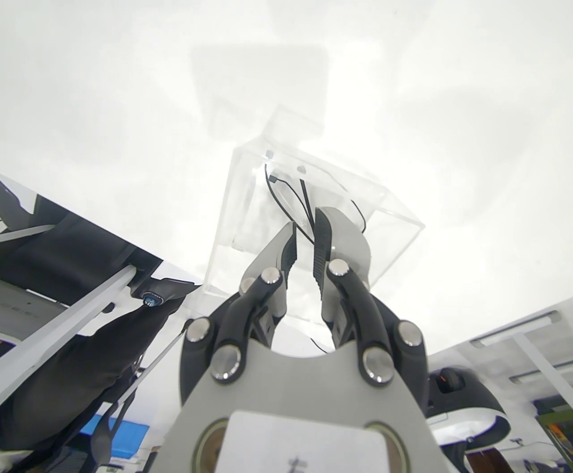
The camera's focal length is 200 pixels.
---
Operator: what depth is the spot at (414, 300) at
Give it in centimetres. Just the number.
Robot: 18.6
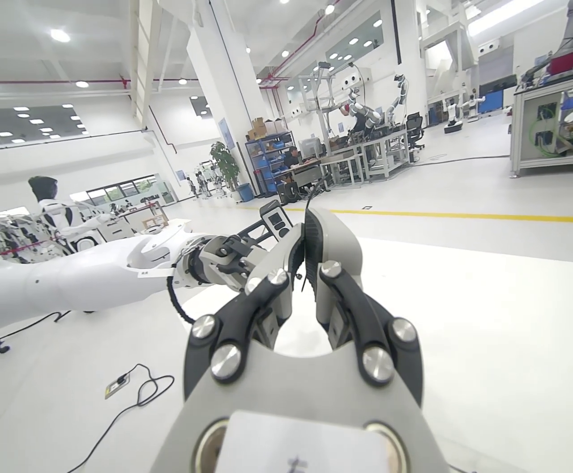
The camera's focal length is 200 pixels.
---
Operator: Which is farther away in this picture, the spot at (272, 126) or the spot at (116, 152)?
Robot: spot at (116, 152)
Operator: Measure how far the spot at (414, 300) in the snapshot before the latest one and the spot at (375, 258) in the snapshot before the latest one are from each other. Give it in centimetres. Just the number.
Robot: 6.8
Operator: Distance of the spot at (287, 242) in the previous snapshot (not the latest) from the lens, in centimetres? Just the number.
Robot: 10.5
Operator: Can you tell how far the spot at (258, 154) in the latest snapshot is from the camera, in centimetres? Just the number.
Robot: 427.1
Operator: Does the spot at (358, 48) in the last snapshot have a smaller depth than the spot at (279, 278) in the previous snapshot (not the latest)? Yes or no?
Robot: No
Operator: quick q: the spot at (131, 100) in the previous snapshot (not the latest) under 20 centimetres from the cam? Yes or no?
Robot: Yes
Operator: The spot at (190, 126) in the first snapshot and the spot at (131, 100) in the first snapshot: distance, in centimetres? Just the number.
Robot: 3.1
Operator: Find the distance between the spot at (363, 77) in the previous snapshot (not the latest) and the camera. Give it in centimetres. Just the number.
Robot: 10.2
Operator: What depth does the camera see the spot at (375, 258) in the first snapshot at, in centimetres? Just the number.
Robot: 16.1
